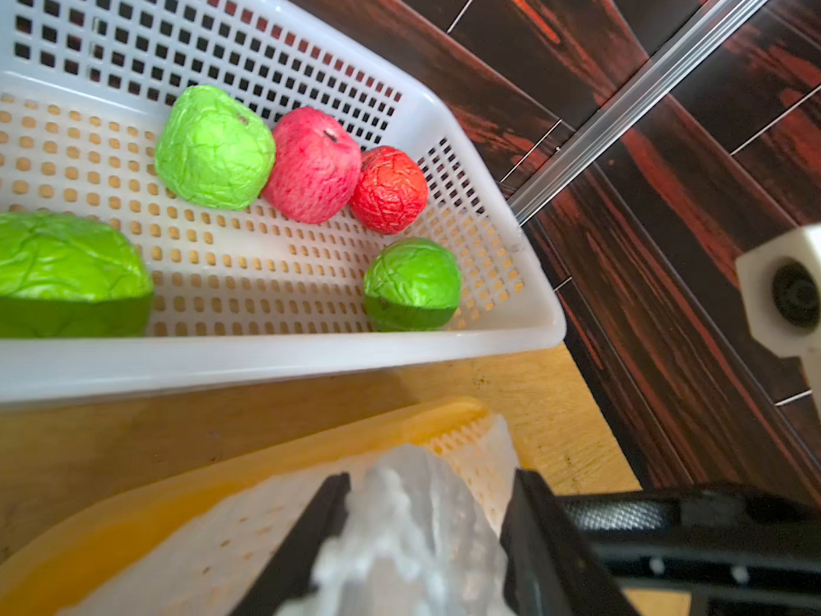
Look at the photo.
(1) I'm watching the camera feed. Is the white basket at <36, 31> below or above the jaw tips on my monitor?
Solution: Above
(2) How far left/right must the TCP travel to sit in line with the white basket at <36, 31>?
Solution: Left 214 mm
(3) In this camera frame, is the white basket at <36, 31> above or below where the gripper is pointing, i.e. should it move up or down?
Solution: Up
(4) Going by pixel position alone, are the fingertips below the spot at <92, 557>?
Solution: No
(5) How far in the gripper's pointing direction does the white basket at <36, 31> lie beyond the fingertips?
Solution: About 186 mm
